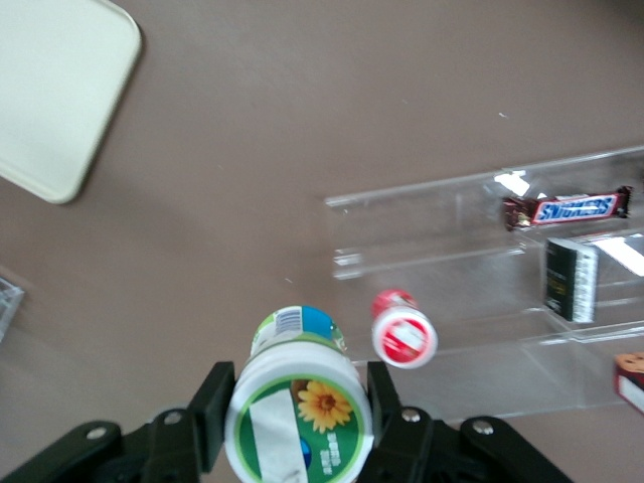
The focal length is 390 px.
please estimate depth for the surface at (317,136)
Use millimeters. Around 498 millimetres
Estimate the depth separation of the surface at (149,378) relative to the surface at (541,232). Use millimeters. Around 89 millimetres
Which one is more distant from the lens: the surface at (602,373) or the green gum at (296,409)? The surface at (602,373)
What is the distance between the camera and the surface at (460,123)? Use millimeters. Around 487 millimetres
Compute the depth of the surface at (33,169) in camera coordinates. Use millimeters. Around 520 millimetres
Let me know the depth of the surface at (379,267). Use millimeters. Around 520 millimetres
